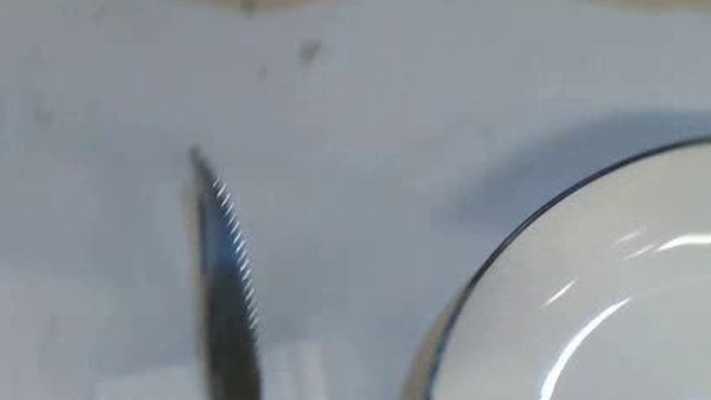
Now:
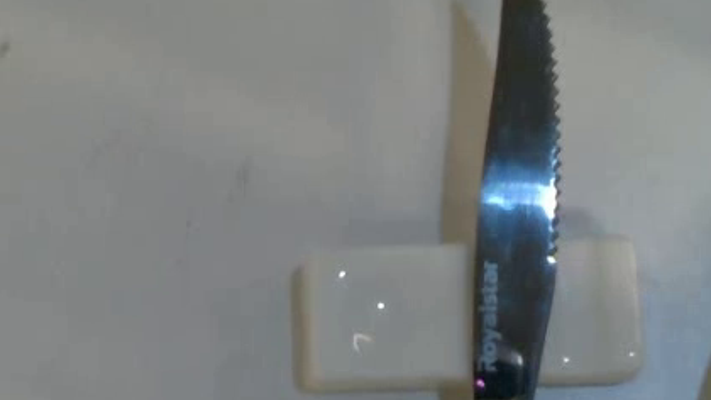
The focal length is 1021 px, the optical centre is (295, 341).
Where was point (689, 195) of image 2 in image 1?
[368, 296]
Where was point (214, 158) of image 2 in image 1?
[30, 319]
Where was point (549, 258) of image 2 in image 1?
[256, 361]
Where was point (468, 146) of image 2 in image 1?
[209, 283]
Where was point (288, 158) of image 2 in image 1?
[83, 311]
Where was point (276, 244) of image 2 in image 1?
[81, 375]
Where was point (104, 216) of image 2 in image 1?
out of view
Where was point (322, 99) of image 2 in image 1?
[102, 264]
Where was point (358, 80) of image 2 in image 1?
[126, 247]
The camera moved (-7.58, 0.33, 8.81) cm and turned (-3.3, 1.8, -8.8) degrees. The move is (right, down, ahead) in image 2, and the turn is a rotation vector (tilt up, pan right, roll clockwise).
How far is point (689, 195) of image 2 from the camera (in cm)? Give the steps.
In image 1: (368, 296)
Lens distortion: small
With the camera's turn undone = (368, 296) rotated by (3.3, -1.8, 8.8) degrees = (347, 247)
Parallax in x = 347 − 689 = -342 px
Pixels from centre = 347 − 295 = 52 px
Depth = (focal length × move right − pixels from centre × move ahead) ÷ parallax = (1021 × (-7.58) − 52 × 8.81) ÷ (-342) = (-7739.18 − 458.12) ÷ (-342) = -8197.3 ÷ (-342) = 24.0 cm
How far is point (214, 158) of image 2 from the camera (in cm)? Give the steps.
In image 1: (30, 319)
Lens distortion: small
With the camera's turn undone = (30, 319) rotated by (3.3, -1.8, 8.8) degrees = (6, 216)
Parallax in x = 6 − 214 = -208 px
Pixels from centre = 6 − 295 = -289 px
Depth = (focal length × move right − pixels from centre × move ahead) ÷ parallax = (1021 × (-7.58) − (-289) × 8.81) ÷ (-208) = (-7739.18 − (-2546.09)) ÷ (-208) = -5193.09 ÷ (-208) = 25.0 cm
